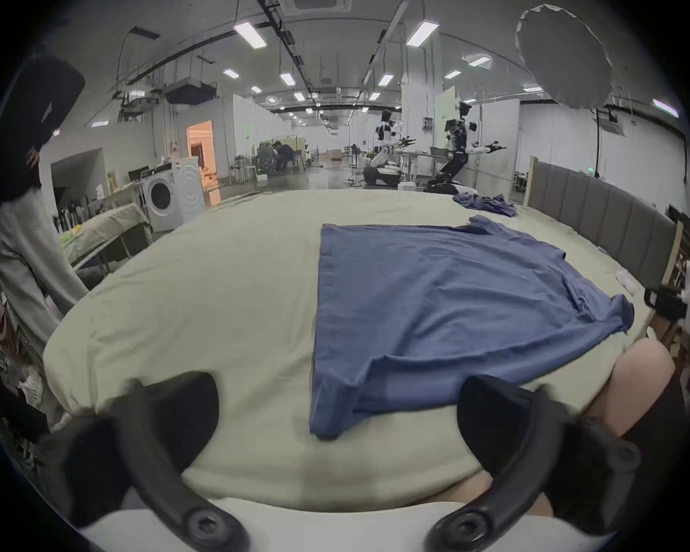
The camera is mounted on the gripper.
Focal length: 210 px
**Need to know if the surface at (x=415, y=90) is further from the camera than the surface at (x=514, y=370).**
yes

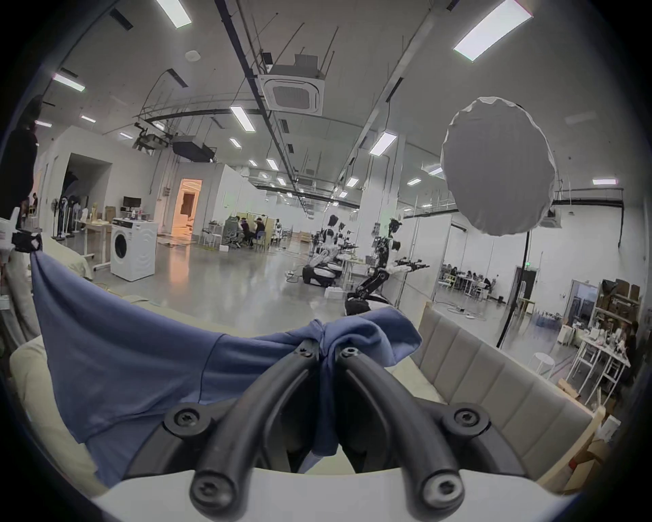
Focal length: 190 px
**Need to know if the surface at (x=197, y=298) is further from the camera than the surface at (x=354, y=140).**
no

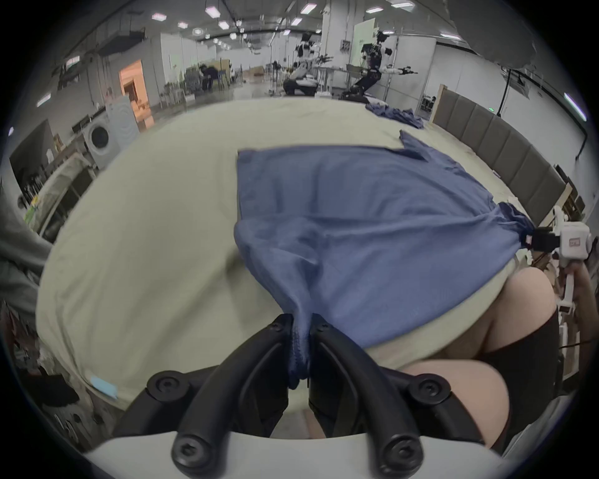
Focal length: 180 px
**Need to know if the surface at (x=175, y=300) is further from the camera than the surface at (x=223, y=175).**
no

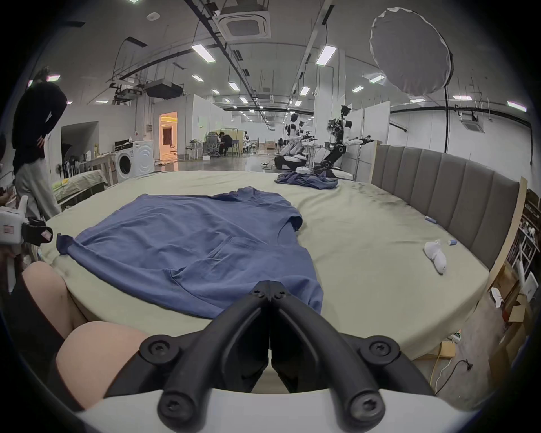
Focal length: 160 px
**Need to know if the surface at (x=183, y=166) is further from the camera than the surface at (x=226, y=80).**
no

